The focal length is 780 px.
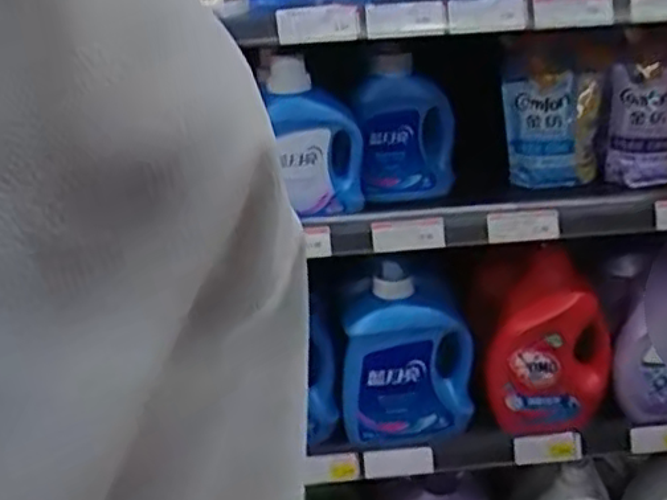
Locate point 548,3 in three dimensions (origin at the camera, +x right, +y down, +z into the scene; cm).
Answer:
(26.2, -30.1, 96.5)

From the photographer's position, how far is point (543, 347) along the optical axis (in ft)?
3.82

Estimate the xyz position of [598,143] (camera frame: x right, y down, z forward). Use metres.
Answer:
(0.390, -0.157, 1.163)

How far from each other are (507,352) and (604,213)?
0.822 ft

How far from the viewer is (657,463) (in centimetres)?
135.6

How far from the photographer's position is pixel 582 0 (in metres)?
0.96

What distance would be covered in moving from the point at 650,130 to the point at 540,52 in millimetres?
188

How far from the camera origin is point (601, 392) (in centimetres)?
120.3

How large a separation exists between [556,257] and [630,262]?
0.369 ft

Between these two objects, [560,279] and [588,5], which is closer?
[588,5]

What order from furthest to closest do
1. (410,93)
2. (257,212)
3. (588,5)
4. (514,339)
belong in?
(514,339) → (410,93) → (588,5) → (257,212)

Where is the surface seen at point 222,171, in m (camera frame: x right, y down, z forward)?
(-0.034, -0.024, 0.240)

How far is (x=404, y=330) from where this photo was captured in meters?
1.14

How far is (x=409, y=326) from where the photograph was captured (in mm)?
1136

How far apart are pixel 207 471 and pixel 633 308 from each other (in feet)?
3.21

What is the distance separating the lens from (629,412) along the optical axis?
4.070ft

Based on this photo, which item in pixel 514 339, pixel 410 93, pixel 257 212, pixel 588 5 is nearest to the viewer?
pixel 257 212

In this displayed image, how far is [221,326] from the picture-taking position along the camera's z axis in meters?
0.27

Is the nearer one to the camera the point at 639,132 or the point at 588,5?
the point at 588,5

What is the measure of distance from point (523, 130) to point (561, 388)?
1.285ft

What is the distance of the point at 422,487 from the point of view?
1273 mm

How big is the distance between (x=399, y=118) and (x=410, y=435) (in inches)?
18.35
